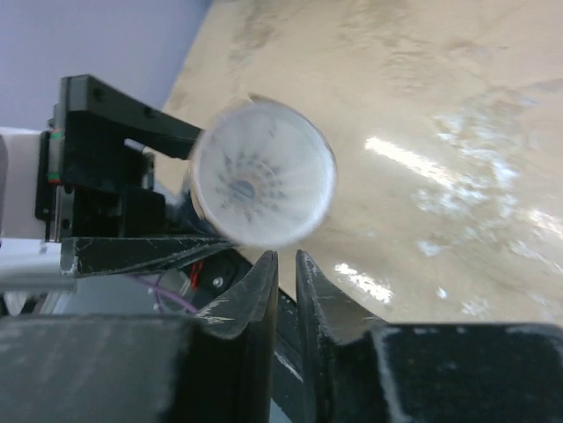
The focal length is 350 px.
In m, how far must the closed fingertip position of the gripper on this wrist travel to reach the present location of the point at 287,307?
0.30

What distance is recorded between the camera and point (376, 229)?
39.3cm

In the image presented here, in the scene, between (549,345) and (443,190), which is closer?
(549,345)

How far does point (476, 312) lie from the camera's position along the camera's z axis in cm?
32.7

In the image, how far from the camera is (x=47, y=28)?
0.51 meters

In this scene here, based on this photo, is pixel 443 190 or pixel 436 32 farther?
pixel 436 32

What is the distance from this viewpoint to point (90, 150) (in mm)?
201

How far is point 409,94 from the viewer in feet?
1.30

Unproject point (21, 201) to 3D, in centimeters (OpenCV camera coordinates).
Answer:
(-13.6, -0.8, 17.5)

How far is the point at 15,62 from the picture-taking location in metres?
0.50

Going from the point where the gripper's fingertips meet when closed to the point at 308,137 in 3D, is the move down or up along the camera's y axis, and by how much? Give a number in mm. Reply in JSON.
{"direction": "up", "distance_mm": 56}

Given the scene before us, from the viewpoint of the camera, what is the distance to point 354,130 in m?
0.43

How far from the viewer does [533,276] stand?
30.7cm

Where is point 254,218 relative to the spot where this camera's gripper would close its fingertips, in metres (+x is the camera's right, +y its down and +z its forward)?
(-0.015, -0.017, 0.017)

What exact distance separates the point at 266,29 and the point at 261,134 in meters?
0.45

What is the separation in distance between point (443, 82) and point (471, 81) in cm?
2.7

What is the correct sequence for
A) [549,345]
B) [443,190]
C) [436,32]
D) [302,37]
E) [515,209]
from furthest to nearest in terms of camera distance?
[302,37], [436,32], [443,190], [515,209], [549,345]

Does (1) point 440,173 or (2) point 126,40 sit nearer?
(1) point 440,173

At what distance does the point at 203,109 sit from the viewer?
0.59 meters

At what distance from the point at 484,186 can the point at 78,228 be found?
347mm

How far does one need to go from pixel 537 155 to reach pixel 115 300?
0.67 meters

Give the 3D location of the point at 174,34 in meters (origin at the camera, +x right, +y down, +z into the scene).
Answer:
(-0.210, -0.335, 0.631)

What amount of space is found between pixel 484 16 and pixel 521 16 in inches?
1.35

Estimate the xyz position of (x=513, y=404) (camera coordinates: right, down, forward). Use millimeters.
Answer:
(19, 16, 29)

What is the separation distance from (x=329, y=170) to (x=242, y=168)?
44mm

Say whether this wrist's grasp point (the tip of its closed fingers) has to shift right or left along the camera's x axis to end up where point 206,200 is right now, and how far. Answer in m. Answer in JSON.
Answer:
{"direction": "left", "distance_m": 0.033}

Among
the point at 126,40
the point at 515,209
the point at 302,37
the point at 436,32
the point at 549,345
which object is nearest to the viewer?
the point at 549,345
